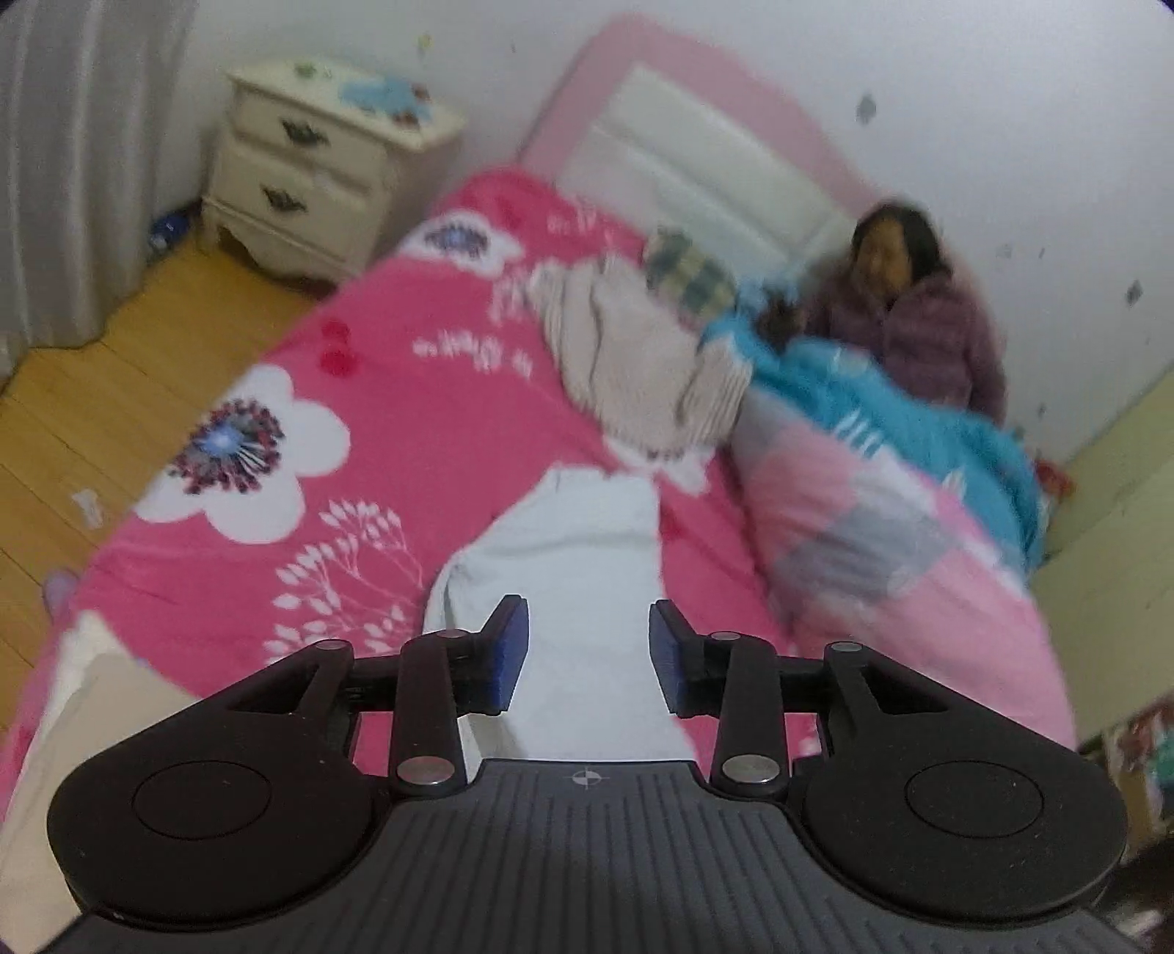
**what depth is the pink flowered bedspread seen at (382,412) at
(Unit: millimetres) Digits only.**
585

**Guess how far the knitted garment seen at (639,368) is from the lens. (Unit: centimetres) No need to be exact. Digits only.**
85

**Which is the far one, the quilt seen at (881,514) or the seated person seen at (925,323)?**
seated person

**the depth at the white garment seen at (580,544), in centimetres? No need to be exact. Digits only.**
59

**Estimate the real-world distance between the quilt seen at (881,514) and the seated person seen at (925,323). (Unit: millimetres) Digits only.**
603

